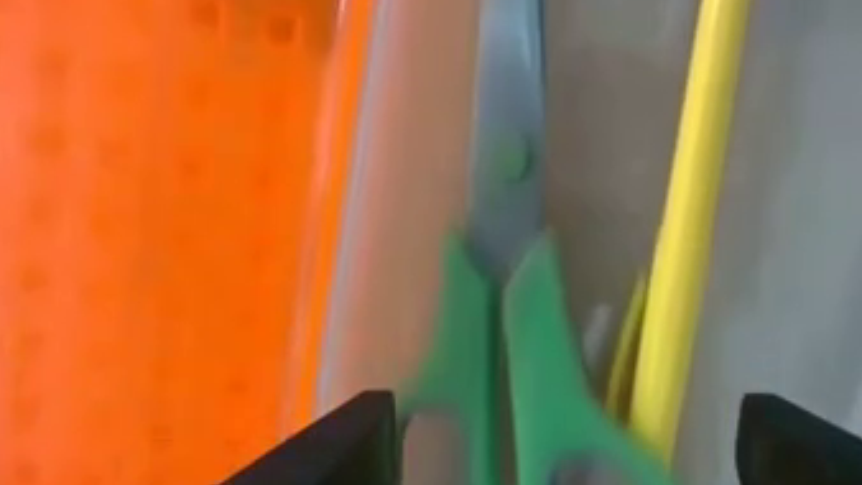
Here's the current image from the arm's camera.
### What's the sideways correction so the jaws line up with the yellow pen @ (x=697, y=131) in centimeters? Positive means right.
2.9

### what correction lines the end effector up with the orange lid @ (x=67, y=185)? horizontal and vertical
(in centimeters) Use signs: + is right and up.
-11.2, 1.4

### Is the green-handled scissors @ (x=552, y=394) less than 3cm from where the fingers end? Yes or no?
no

### In the robot's wrist image, does the tool tip move up or down to aim at the yellow pen @ (x=697, y=131)?
up

### Could you estimate how far the orange lid @ (x=67, y=185) is from the camera in centimeters?
19.0

### From the fingertips, how far forward (along the gripper axis) is the yellow pen @ (x=697, y=131) in centimeters?
7.4

